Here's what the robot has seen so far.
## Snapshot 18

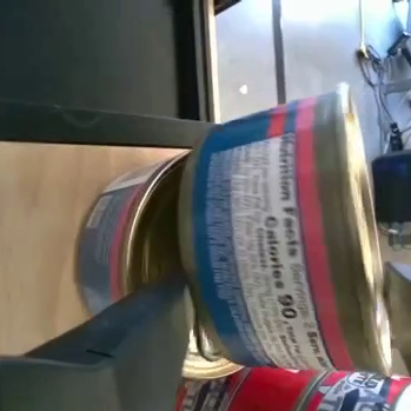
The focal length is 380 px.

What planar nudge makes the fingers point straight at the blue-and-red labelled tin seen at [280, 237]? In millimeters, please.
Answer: left 5 millimetres, then up 17 millimetres
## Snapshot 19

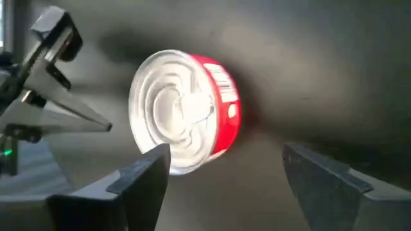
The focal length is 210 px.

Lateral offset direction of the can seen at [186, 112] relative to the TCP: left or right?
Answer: left
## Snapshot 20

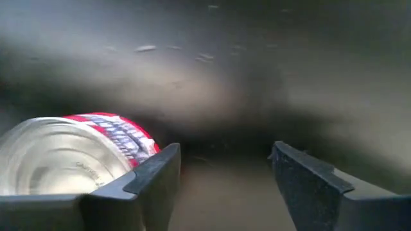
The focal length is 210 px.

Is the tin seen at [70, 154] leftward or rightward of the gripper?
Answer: left
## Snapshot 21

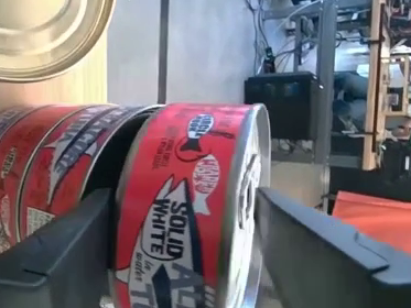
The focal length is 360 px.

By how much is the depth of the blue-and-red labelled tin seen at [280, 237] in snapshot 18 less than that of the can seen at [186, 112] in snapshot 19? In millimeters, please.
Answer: 49 millimetres
